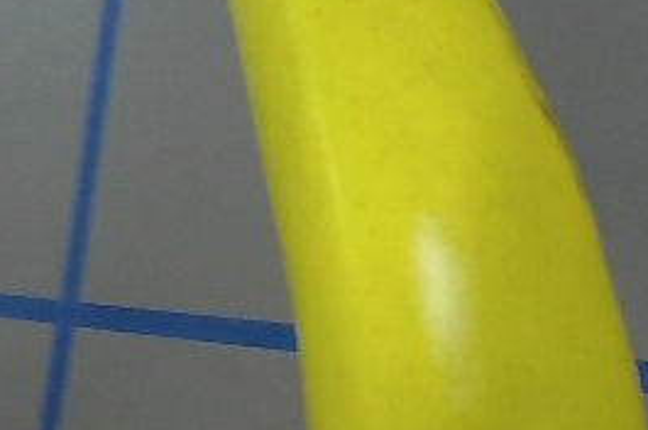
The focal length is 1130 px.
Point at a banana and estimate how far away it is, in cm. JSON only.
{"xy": [475, 416], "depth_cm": 10.5}
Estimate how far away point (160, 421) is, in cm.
43.5
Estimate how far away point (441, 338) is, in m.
0.11
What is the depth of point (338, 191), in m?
0.12
